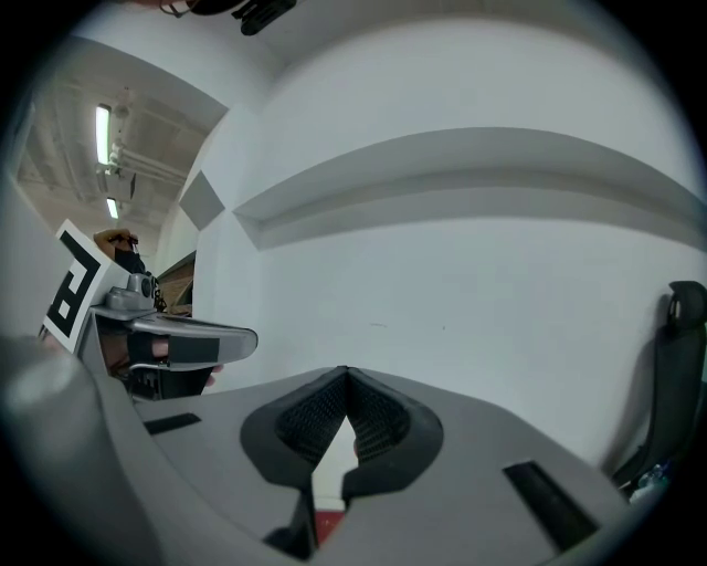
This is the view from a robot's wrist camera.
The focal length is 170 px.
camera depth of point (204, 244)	65 cm
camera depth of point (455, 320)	37 cm
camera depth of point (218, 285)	56 cm
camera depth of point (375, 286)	46 cm
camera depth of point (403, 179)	45 cm
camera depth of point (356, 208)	51 cm
